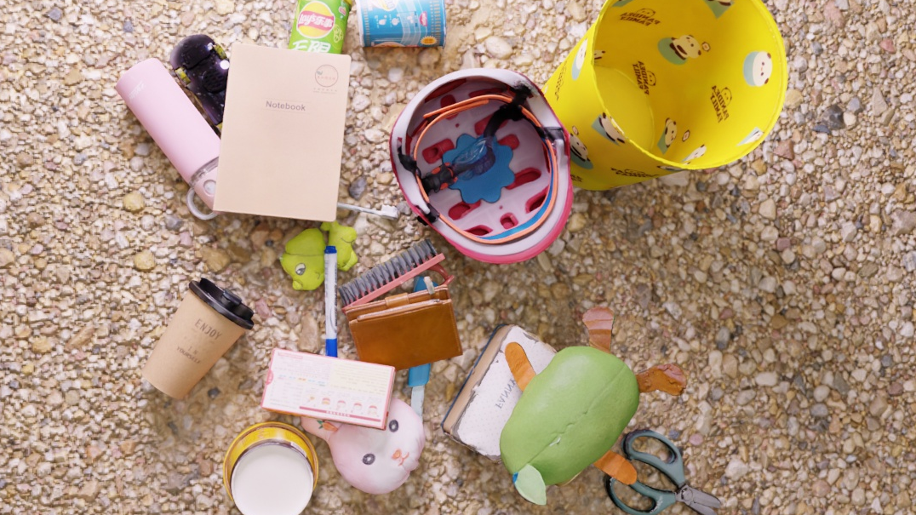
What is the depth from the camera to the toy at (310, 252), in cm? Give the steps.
Edge pixels: (285, 272), (355, 230)
Actual span across the line of sight ≈ 10.5 cm
Apparent span = √((355 - 285)² + (272 - 230)²) = 82 px
Focal length ≈ 780 px
Distance = focal length · actual span / apparent span = 780 · 10.5 / 82 = 99.9 cm
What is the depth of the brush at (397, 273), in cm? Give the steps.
Edge pixels: (339, 302), (435, 248)
Actual span across the line of sight ≈ 13.9 cm
Apparent span = √((435 - 339)² + (302 - 248)²) = 110 px
Distance = focal length · actual span / apparent span = 780 · 13.9 / 110 = 98.6 cm
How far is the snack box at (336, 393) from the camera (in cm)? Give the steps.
Edge pixels: (266, 378), (390, 398)
Actual span across the line of sight ≈ 15.5 cm
Apparent span = √((390 - 266)² + (398 - 378)²) = 126 px
Distance = focal length · actual span / apparent span = 780 · 15.5 / 126 = 96.0 cm
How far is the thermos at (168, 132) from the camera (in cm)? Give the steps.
Edge pixels: (121, 74), (214, 198)
Actual span across the line of sight ≈ 19.1 cm
Apparent span = √((214 - 121)² + (198 - 74)²) = 155 px
Distance = focal length · actual span / apparent span = 780 · 19.1 / 155 = 96.1 cm
